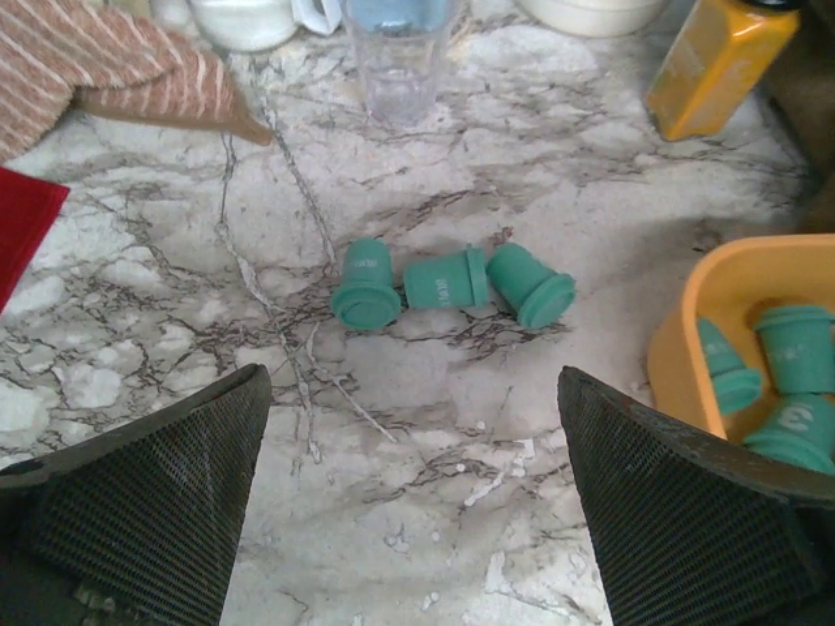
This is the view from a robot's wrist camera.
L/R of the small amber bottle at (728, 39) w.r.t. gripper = right
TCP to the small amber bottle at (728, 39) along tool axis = 206 millimeters
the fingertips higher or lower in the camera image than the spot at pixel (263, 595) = higher
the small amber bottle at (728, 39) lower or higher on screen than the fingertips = higher
